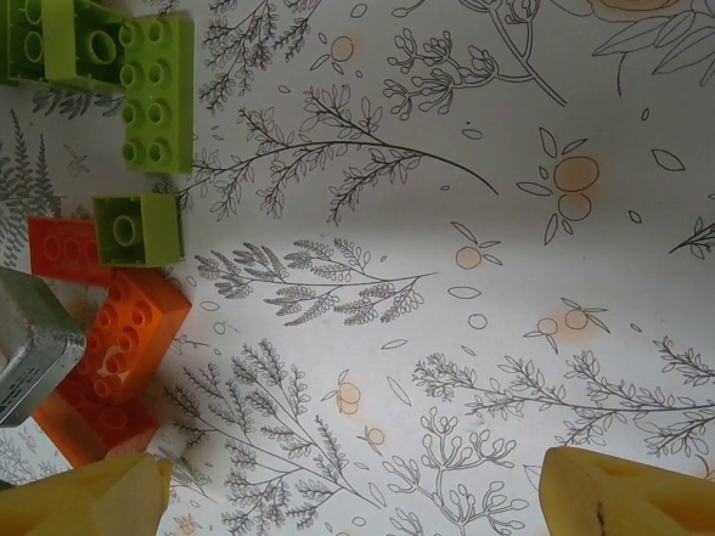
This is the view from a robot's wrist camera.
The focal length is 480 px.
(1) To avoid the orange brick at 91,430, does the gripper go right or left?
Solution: Right.
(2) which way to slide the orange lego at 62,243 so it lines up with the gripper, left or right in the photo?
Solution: Right.
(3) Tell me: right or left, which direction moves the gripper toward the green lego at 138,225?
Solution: Left.
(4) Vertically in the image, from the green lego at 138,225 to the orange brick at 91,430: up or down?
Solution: Down.
